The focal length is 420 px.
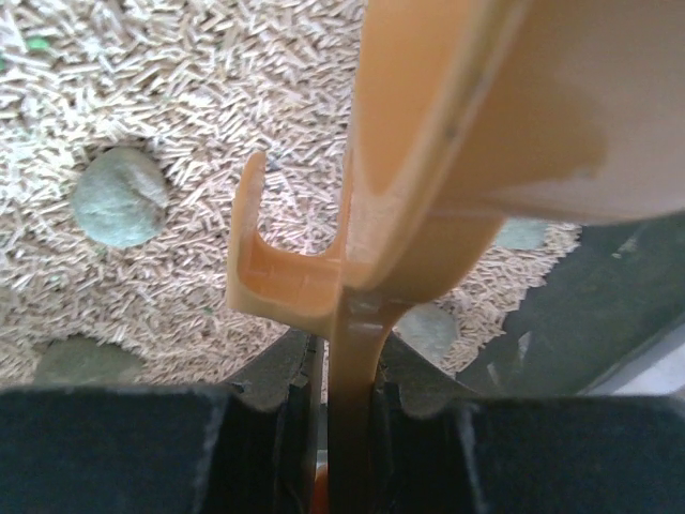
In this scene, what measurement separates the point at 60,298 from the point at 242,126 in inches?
3.43

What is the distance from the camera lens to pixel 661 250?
0.445 ft

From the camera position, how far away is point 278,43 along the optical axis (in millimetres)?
110

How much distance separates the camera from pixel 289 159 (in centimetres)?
13.8

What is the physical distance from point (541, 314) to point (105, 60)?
17.6 centimetres

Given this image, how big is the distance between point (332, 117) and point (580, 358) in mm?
127

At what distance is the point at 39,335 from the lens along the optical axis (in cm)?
14.8

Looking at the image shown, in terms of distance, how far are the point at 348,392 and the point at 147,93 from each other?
9.0 cm

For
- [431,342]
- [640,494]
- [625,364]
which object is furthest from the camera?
[431,342]

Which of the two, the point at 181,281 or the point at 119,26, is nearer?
the point at 119,26

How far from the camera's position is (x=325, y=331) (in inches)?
3.41

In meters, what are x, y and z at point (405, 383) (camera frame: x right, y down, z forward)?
(0.012, 0.026, 0.086)

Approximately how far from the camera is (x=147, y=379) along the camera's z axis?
7.17 inches

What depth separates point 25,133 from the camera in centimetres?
10.2

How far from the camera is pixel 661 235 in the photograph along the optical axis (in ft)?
0.448

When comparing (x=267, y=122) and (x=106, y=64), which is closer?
(x=106, y=64)

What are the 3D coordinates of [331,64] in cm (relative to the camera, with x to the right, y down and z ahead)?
(-0.4, -5.3, 11.6)

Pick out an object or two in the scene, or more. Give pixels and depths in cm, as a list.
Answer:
- handle (353,353): 8.8 cm
